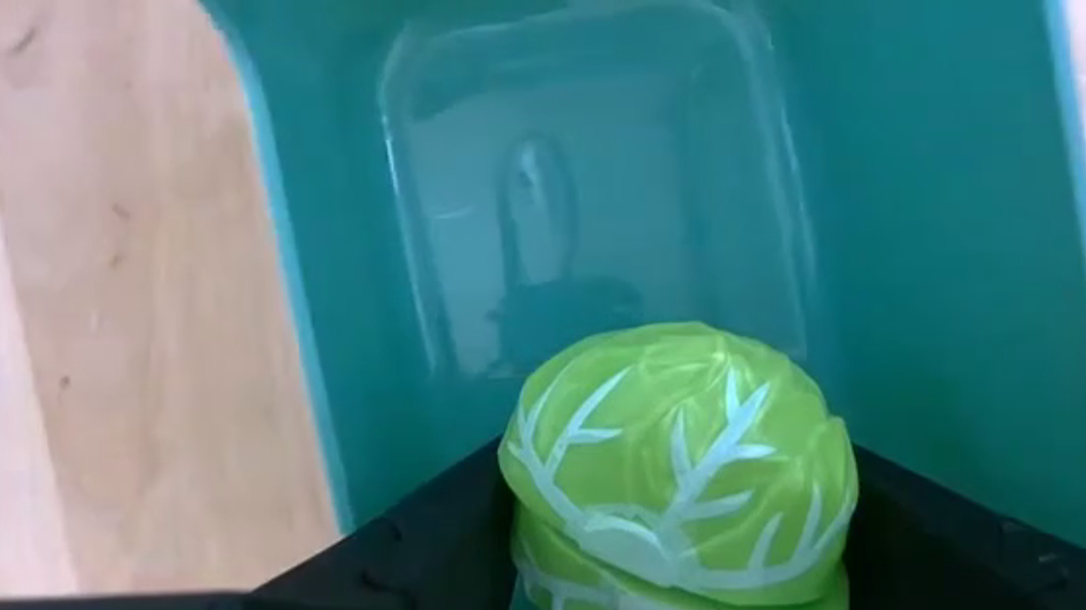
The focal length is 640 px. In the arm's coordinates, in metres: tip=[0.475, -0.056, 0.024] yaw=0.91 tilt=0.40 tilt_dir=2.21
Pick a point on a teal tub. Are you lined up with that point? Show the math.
Teal tub: pixel (782, 168)
Where the gripper would land: (677, 470)
Gap right in the picture: about 0.025 m
Gap up in the picture: about 0.059 m
Picture right, in the arm's axes = (cos(yaw), sin(yaw)) = (cos(0.91), sin(0.91)) = (0.614, 0.790)
Picture up, in the arm's axes = (-sin(yaw), cos(yaw)) = (-0.790, 0.614)
Move = gap right * picture right + gap up * picture up = 0.025 * (0.614, 0.790) + 0.059 * (-0.790, 0.614) = (-0.031, 0.056) m
Goal = tip + move = (0.475, -0.056) + (-0.031, 0.056) = (0.444, 0.000) m
Distance to move = sqrt((-0.031)^2 + 0.056^2) = 0.064 m
Lined up (within 0.02 m)? 0.064 >= 0.02, so no
